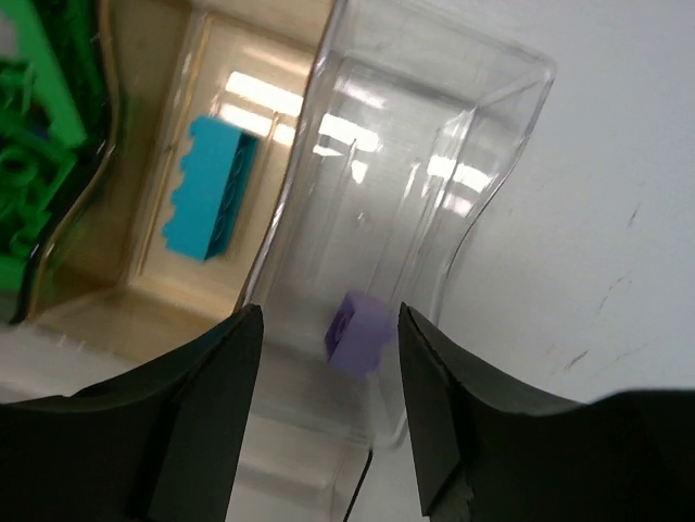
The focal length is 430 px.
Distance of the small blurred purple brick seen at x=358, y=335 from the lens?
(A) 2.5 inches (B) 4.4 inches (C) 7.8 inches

C

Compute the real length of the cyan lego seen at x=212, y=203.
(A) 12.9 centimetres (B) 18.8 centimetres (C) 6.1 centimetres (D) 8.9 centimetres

C

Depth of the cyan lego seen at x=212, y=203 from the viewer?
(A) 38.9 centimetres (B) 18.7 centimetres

B

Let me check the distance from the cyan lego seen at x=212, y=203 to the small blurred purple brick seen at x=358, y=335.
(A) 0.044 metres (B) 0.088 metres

B

